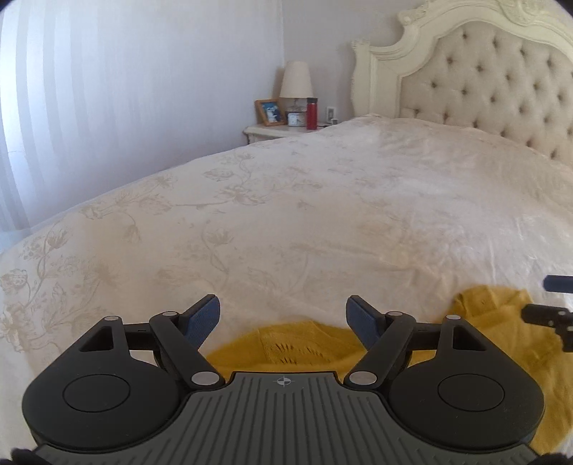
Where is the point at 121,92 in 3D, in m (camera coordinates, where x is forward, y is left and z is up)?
(0.863, 0.702, 0.640)

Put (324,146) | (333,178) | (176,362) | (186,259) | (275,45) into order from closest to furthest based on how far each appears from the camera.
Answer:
(176,362) → (186,259) → (333,178) → (324,146) → (275,45)

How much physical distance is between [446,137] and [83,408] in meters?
1.175

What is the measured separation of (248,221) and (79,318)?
0.287 metres

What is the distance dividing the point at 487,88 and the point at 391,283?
126.7cm

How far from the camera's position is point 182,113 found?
1149mm

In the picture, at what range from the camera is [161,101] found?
3.404 feet

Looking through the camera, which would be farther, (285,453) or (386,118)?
(386,118)

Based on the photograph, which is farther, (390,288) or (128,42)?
(128,42)

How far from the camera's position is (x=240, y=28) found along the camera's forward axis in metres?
1.168

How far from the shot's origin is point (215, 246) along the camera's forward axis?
367 millimetres

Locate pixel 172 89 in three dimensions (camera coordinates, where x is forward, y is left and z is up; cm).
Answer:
(105.4, 53.7, 73.1)

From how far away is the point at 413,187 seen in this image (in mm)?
552

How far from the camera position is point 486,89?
0.833 metres

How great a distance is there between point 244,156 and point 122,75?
821 millimetres

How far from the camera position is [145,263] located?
31.9 cm

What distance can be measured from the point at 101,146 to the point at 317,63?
131.4 centimetres

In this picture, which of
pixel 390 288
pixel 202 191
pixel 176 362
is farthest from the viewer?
pixel 202 191

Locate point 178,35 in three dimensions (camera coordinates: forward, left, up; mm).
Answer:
(931, 512, 999)

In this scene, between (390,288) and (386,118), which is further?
(386,118)

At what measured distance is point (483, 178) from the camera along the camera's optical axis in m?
0.654

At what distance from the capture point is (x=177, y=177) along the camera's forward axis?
50.2 cm

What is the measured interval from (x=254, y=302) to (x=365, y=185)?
381mm
